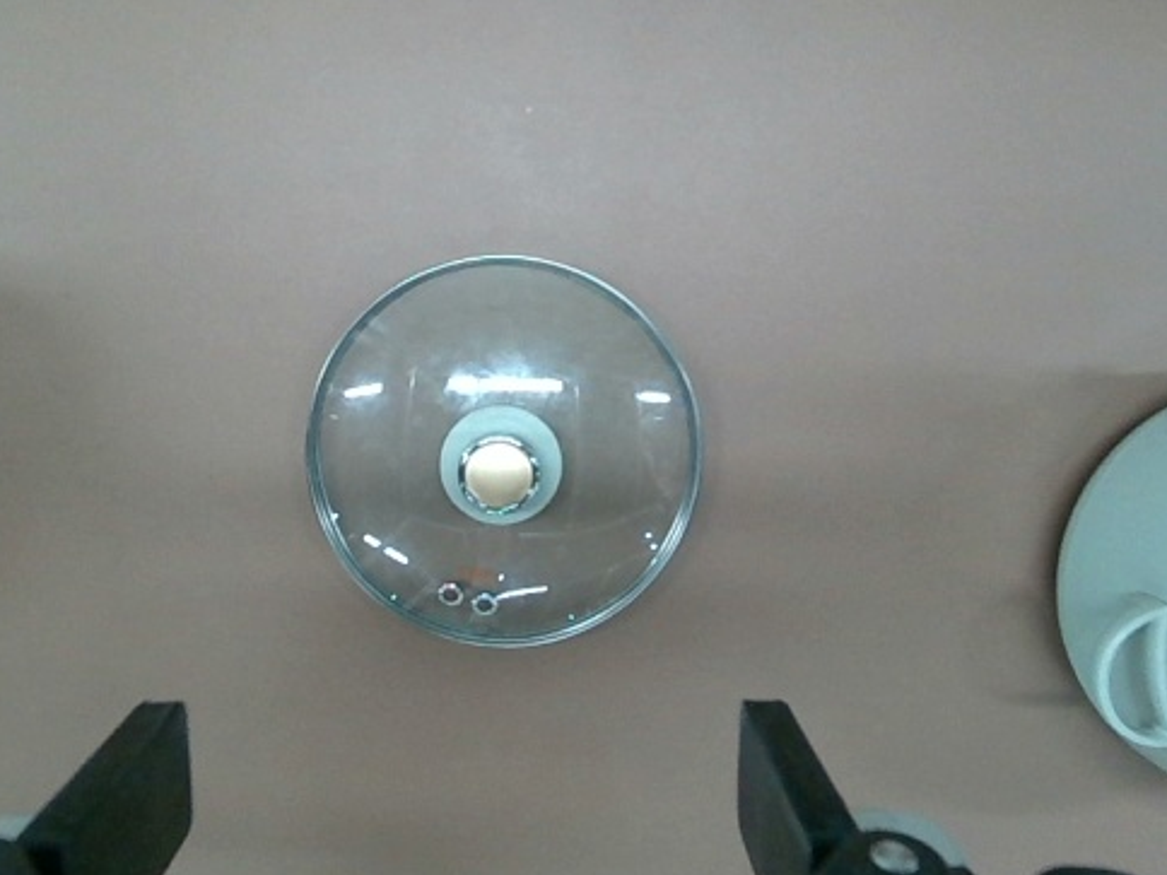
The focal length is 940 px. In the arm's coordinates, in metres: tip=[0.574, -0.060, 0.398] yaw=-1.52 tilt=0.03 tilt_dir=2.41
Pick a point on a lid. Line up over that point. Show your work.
Lid: at (505, 425)
Where the gripper would land: (525, 398)
Error right in the picture ~ -0.012 m
Error up in the picture ~ -0.012 m
Picture right, in the arm's axes = (cos(yaw), sin(yaw)) = (cos(-1.52), sin(-1.52)) = (0.051, -0.999)
Picture up, in the arm's axes = (-sin(yaw), cos(yaw)) = (0.999, 0.051)
Move = error right * picture right + error up * picture up = -0.012 * (0.051, -0.999) + (-0.012) * (0.999, 0.051) = (-0.013, 0.011) m
Goal = tip + move = (0.574, -0.060) + (-0.013, 0.011) = (0.561, -0.049) m
Length of the move = sqrt((-0.013)**2 + 0.011**2) = 0.017 m
Lined up already (within 0.02 m)? 0.017 < 0.02, so yes
